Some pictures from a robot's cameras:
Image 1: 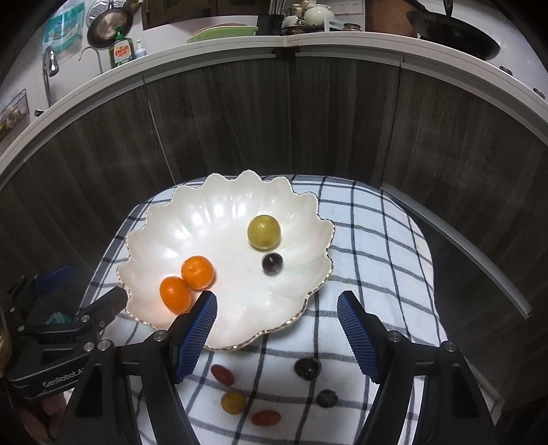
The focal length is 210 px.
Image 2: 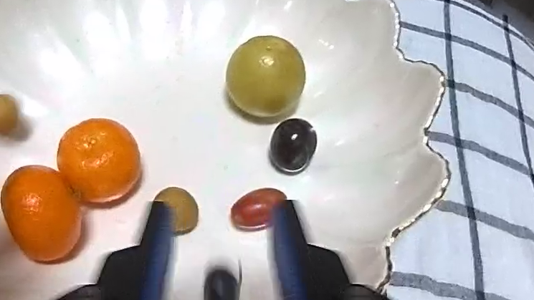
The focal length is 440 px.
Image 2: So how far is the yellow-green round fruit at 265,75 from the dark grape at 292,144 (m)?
Around 0.041m.
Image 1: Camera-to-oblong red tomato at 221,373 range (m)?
Around 0.182m.
